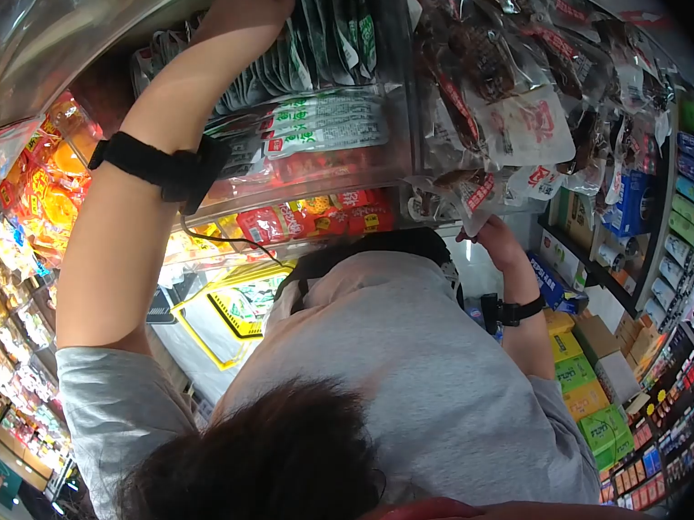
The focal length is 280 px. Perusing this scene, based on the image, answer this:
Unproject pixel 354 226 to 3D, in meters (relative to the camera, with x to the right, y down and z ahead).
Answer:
(0.014, -0.058, 0.482)

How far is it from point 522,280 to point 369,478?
1.190 feet

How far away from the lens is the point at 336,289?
1.291ft

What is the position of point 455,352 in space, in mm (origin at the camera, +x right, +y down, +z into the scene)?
(89, 74, 207)

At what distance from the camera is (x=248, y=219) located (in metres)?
0.460

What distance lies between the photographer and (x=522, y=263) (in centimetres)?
36.8

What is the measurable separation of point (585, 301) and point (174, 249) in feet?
5.702

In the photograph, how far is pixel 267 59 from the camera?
0.222 m

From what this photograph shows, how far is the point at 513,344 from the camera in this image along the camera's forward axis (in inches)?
14.58

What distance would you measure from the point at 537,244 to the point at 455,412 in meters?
1.545

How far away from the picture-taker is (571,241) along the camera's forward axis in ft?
3.339

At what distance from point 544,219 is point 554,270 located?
27.2 centimetres

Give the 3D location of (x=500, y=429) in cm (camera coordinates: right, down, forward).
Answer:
(11.9, 12.5, 15.9)

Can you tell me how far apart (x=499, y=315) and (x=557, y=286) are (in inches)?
41.83

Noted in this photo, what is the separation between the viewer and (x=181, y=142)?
0.141 m

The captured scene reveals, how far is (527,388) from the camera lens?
0.204 meters

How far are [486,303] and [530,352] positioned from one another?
122 mm

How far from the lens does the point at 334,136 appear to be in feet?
0.907
